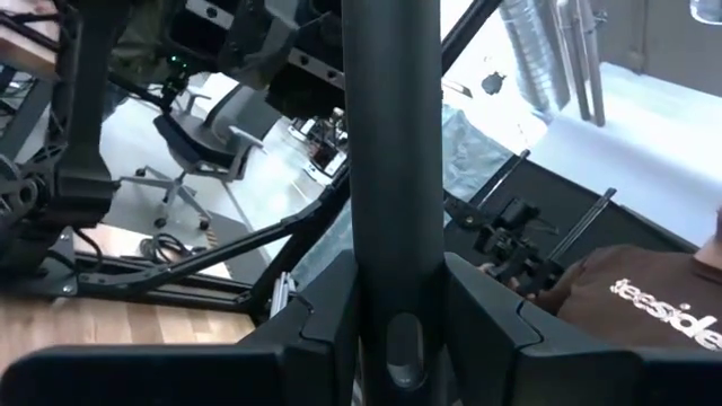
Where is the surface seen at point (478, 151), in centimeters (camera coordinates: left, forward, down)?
(-74.2, 234.6, -34.9)

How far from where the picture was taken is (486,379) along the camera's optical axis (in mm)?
67

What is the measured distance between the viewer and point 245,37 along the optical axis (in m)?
0.231

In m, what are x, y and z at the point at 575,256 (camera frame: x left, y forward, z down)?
(-1.054, 1.800, 0.251)

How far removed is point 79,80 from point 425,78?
1.530 ft

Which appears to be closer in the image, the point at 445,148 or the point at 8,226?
the point at 8,226

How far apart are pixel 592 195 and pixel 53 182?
2.118 meters

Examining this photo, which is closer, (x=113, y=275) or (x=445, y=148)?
(x=113, y=275)

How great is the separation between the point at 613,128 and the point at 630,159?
352 mm

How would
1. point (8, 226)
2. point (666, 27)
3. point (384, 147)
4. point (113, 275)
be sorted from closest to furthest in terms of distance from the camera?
1. point (384, 147)
2. point (8, 226)
3. point (113, 275)
4. point (666, 27)

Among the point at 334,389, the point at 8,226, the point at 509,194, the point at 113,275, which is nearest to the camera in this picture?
the point at 334,389

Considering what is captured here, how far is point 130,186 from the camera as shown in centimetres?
227.2

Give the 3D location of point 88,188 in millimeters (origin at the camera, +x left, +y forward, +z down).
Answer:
(312, 410, -19)

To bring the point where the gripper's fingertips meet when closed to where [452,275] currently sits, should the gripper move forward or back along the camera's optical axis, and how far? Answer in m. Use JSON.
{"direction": "back", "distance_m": 0.026}

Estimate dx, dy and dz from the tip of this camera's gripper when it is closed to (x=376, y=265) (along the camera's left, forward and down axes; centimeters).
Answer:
(0.7, -2.1, -0.5)

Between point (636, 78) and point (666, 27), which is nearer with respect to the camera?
point (666, 27)

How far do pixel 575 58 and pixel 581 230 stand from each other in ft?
5.698

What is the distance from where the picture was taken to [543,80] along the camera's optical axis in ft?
11.494

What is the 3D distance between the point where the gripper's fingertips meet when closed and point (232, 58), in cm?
19.7

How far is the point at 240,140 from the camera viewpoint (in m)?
2.420

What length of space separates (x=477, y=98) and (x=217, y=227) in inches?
111.06

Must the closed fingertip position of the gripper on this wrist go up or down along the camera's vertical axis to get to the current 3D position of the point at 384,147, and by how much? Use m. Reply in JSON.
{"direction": "up", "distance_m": 0.033}

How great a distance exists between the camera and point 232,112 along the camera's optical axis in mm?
2481

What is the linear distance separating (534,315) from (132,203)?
98.89 inches

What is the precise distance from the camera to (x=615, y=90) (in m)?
3.372

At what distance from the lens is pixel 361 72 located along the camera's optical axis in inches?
3.44

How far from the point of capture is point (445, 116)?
8.175 ft
